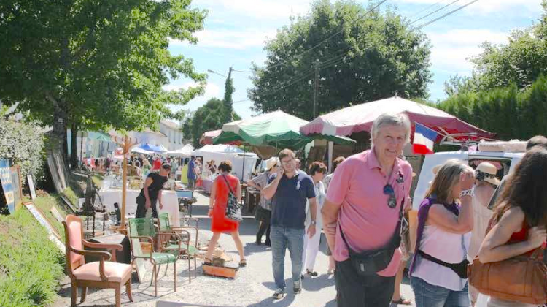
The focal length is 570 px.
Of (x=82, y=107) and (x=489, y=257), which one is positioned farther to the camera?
(x=82, y=107)

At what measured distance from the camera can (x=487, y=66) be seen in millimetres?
25484

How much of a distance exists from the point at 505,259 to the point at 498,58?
21946 mm

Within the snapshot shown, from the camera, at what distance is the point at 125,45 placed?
54.8ft

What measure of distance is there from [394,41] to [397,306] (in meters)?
28.8

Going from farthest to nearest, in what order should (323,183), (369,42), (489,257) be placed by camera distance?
(369,42) > (323,183) > (489,257)

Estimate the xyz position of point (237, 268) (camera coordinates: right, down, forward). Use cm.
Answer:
(-58, 183, 913)

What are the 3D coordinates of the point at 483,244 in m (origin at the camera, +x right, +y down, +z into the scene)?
(1.32, 0.57, 3.61)

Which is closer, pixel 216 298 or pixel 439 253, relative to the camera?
pixel 439 253

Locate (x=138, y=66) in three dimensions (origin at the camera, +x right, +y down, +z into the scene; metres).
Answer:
(-4.43, -2.83, 18.77)

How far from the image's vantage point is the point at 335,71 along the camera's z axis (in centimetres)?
3381

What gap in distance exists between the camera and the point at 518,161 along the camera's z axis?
3.76 meters

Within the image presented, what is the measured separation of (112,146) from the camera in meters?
64.0

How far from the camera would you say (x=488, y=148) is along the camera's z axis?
7.70 meters

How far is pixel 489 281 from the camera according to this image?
3637 millimetres

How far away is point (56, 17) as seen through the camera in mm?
16344

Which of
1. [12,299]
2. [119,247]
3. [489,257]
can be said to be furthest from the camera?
[119,247]

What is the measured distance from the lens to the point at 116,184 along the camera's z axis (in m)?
18.5

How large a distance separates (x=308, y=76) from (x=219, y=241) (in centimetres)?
2277

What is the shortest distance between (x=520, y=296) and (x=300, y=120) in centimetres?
1401

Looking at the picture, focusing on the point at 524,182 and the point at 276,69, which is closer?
the point at 524,182

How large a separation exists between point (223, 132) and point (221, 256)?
9900 mm

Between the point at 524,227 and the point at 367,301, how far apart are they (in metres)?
1.18
